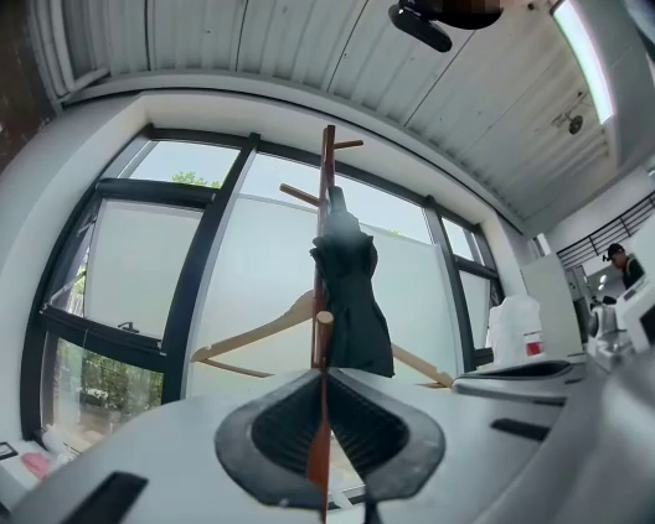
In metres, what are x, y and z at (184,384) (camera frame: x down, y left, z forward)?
(0.455, 0.535, 0.506)

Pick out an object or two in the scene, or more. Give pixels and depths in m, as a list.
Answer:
- umbrella [350,297]: 0.211 m

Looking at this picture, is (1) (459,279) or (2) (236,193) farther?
(1) (459,279)

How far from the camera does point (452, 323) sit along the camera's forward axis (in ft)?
3.818

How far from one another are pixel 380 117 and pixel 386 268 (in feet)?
3.775

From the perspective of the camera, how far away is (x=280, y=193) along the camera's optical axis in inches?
45.13

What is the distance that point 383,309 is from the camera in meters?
1.030

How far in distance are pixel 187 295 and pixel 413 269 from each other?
4.290 feet

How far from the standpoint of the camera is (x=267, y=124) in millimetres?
1124

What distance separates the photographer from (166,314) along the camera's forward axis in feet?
2.205

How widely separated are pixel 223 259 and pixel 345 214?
779mm

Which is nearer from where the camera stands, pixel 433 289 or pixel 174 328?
pixel 174 328

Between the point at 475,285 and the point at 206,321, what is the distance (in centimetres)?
207.6

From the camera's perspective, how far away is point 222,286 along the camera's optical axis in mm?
793

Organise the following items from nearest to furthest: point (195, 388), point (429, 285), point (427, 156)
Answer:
point (195, 388)
point (429, 285)
point (427, 156)

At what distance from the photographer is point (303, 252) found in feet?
3.306

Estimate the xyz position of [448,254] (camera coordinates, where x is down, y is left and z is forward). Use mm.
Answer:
(-68, -946, 1334)

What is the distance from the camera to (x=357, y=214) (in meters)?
1.298
